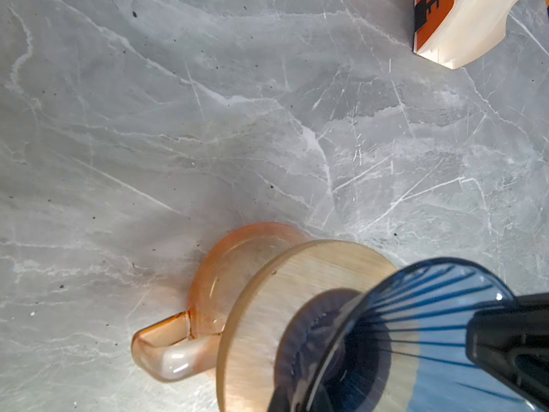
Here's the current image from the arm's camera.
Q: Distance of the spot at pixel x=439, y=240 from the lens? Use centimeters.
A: 30.6 cm
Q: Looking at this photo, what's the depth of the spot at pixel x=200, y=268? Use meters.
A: 0.220 m
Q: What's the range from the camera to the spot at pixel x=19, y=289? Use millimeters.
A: 187 mm
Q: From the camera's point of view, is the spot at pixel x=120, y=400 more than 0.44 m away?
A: nope
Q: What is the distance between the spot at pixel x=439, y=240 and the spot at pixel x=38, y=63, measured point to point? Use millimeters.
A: 322 mm
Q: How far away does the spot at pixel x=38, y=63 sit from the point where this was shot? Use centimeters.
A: 19.4 cm
